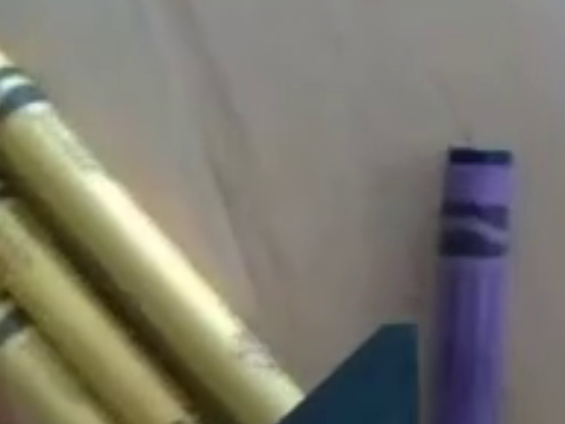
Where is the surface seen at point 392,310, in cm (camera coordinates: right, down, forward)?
(1.5, 1.3, 12.5)

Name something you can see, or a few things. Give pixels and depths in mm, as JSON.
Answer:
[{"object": "purple crayon", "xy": [466, 413], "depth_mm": 117}]

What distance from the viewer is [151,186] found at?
0.13 m

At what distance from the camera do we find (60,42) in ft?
0.45

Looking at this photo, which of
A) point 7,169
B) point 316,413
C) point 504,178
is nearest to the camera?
point 316,413

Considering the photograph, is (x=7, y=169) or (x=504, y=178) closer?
(x=504, y=178)

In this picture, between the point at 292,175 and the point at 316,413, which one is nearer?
the point at 316,413

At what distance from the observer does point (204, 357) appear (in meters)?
0.13

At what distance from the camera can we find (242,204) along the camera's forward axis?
130 mm

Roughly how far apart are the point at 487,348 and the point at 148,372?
0.04 meters

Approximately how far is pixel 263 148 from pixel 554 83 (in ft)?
0.13

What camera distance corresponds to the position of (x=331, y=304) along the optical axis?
0.13m

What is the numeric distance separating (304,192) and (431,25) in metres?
0.03

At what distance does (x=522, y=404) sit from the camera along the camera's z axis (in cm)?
12.1

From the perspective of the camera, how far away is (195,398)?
0.428 ft

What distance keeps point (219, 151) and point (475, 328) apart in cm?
4.2

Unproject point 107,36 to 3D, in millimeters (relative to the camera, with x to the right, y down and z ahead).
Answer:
(-23, -24, 135)

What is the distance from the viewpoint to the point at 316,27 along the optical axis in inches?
4.98
